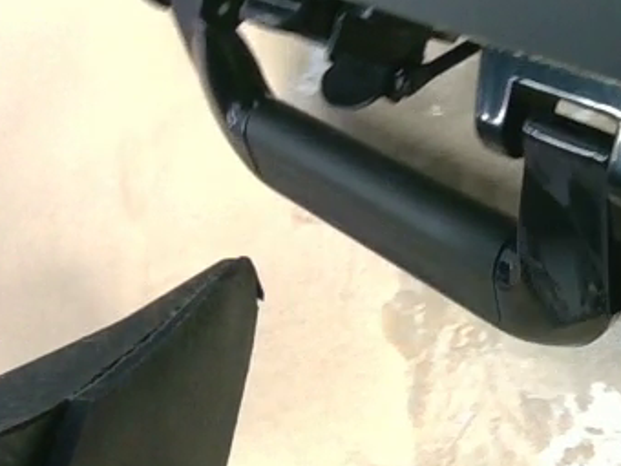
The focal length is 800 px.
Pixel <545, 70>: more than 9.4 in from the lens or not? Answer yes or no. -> No
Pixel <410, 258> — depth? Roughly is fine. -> 0.17 m
